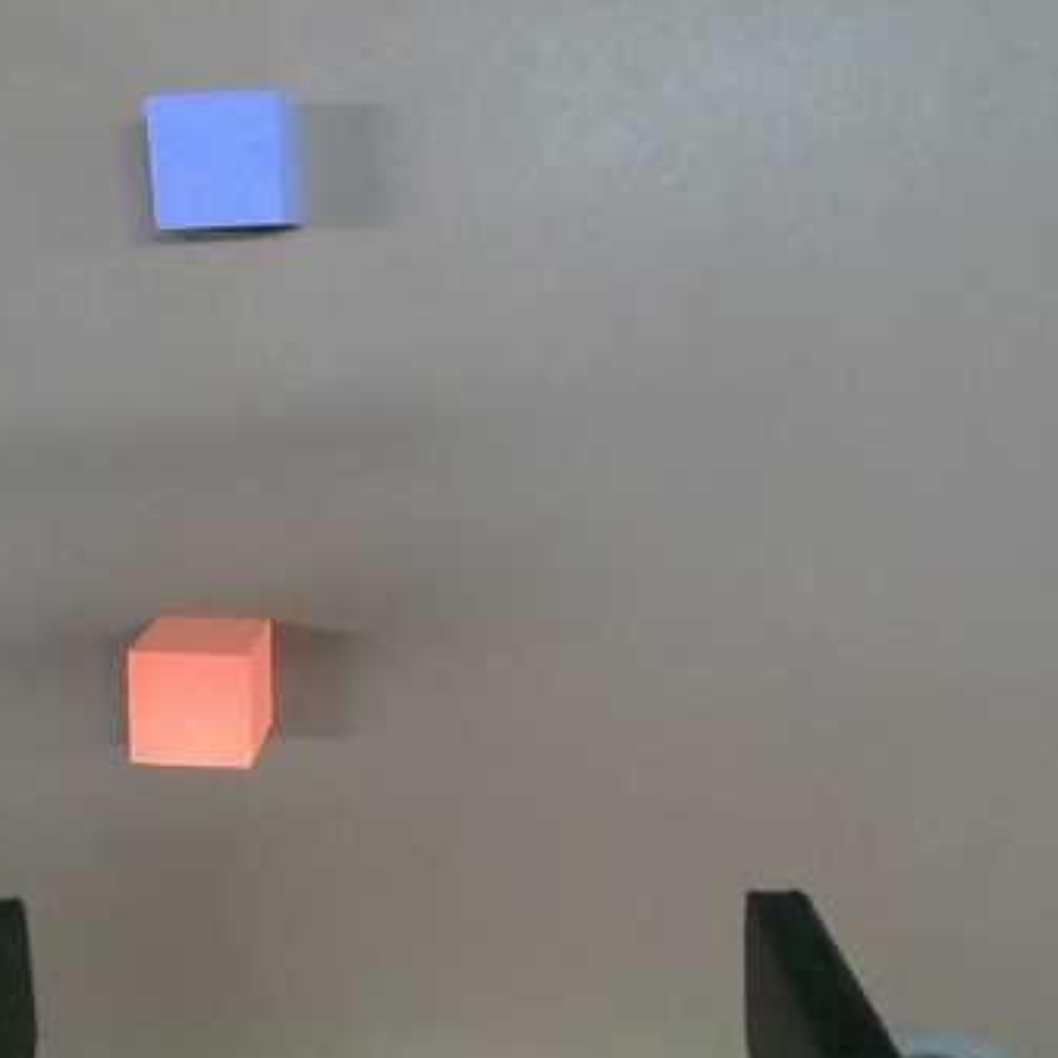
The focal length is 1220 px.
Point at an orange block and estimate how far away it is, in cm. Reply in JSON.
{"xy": [199, 673], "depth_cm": 60.1}
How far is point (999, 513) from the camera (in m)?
0.64
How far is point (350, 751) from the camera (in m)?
0.68
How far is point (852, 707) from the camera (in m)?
0.66
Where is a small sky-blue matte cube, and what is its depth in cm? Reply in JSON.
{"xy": [221, 145], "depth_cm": 54.8}
